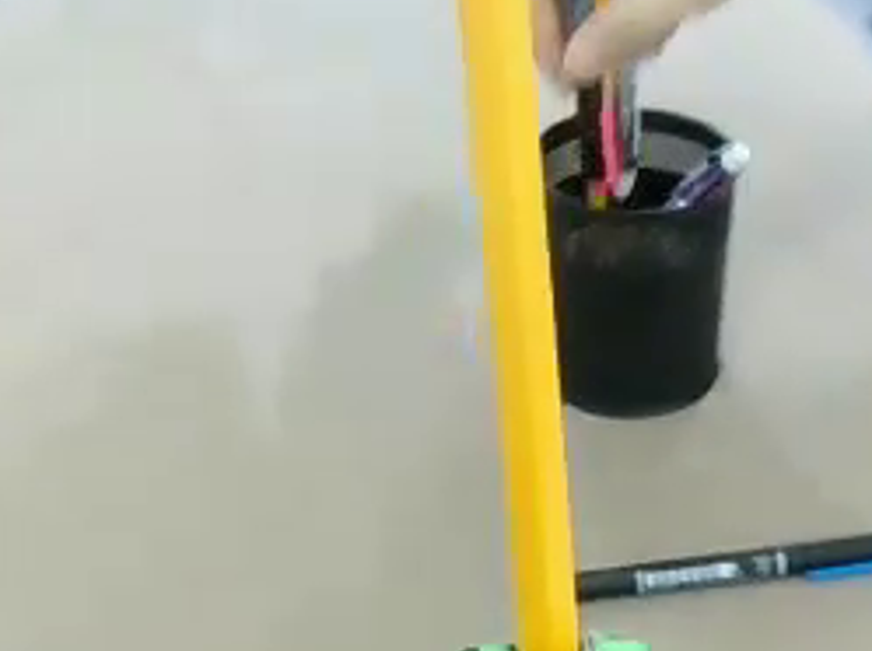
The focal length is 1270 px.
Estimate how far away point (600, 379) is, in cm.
50.5
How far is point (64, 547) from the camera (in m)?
0.458
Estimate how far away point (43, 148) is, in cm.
69.2
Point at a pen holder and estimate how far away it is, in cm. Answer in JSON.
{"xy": [635, 264], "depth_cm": 46.6}
